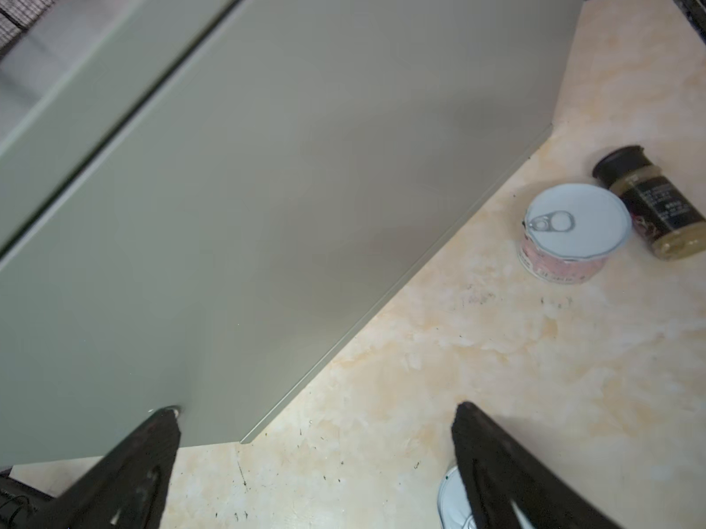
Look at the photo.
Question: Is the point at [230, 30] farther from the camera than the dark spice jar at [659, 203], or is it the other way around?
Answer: The dark spice jar at [659, 203]

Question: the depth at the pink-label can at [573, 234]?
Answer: 29.6 centimetres

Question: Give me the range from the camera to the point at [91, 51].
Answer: 8.8 centimetres

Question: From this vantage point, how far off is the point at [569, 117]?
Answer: 40.4 centimetres

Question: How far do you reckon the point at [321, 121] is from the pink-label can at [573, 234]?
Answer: 25.6 centimetres

